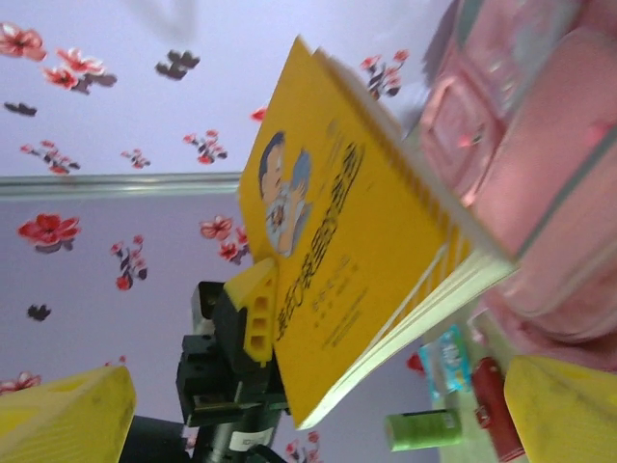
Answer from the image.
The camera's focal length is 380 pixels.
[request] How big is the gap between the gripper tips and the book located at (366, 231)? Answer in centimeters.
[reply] approximately 7.9 centimeters
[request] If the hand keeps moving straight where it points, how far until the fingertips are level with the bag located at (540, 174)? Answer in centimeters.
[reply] approximately 22.8 centimeters
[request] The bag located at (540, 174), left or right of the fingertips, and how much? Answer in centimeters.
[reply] right by 18.6 centimeters
